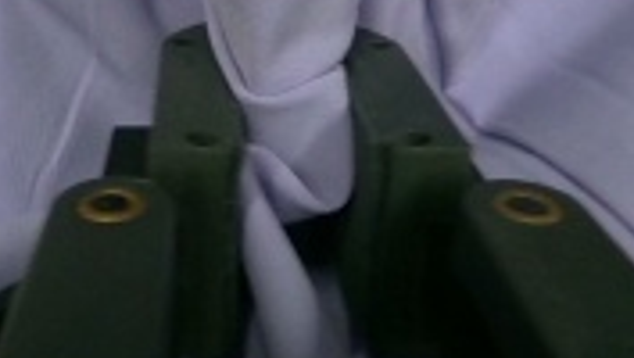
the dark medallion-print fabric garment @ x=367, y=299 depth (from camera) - No dark medallion-print fabric garment in view
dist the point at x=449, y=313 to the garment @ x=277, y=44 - 3 cm
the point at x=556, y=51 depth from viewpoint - 11 cm
